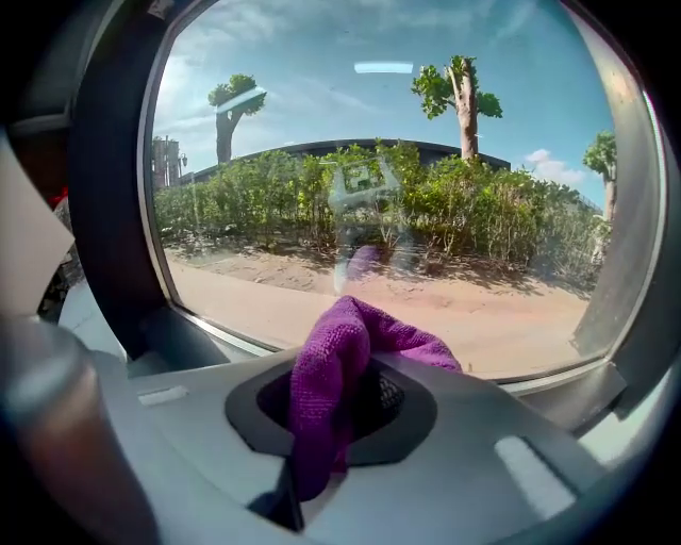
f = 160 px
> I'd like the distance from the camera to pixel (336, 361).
Around 0.066 metres
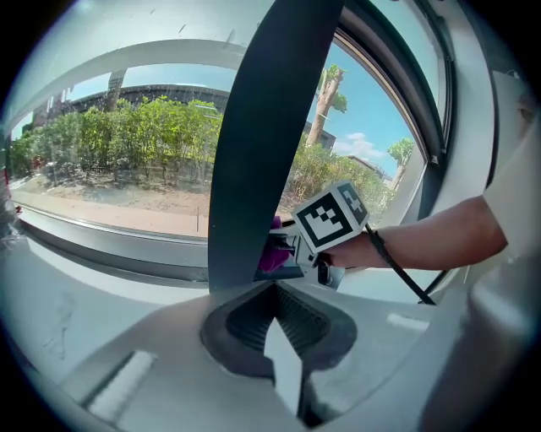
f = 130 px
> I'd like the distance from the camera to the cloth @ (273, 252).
Around 0.245 metres
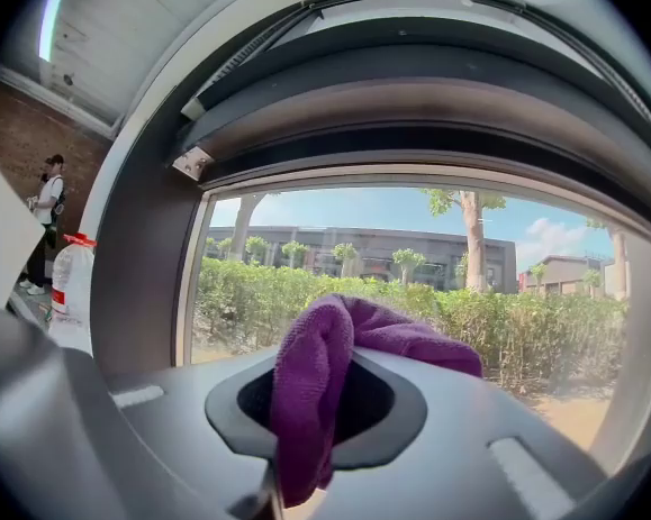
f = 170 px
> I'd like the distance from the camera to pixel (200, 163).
Around 0.190 metres
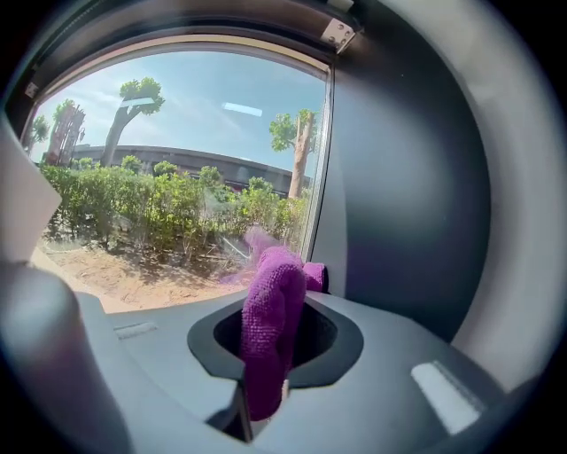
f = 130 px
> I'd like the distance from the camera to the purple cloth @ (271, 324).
Around 0.059 metres
